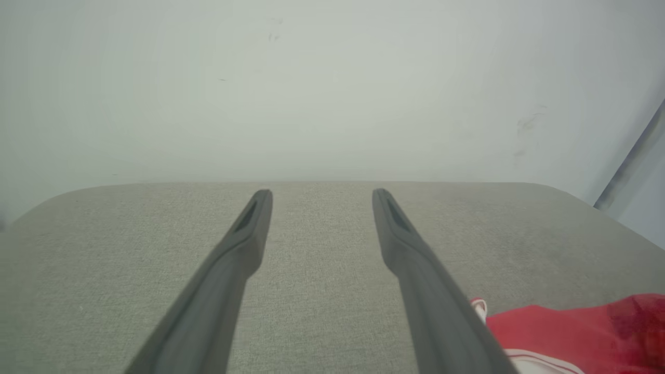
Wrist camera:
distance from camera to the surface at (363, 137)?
Roughly 0.663 m from the viewpoint.
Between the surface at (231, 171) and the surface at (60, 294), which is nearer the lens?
The closer one is the surface at (60, 294).
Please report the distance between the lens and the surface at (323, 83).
I'd say 0.580 m.
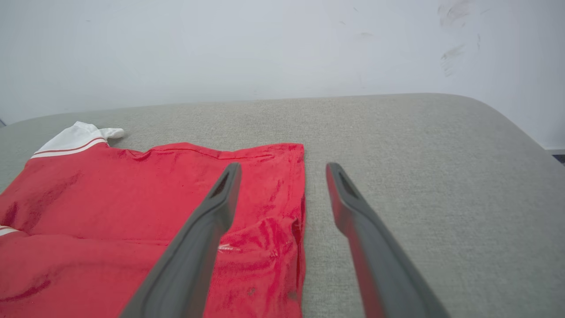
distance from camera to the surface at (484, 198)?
Roughly 0.210 m from the viewpoint.
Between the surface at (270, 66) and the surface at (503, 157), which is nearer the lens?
The closer one is the surface at (503, 157).
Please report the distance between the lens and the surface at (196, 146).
I'd say 0.277 m.
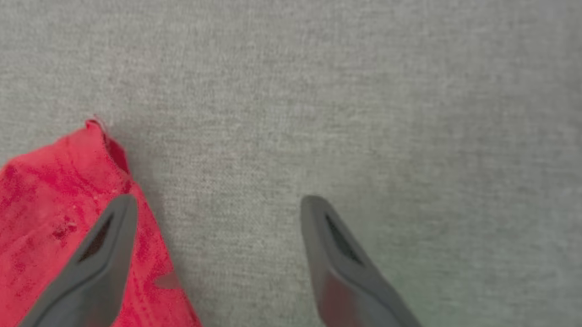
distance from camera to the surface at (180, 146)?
Roughly 0.145 m from the viewpoint.
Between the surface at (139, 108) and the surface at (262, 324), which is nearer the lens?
The closer one is the surface at (262, 324).
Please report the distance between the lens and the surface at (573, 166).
I'd say 0.143 m.
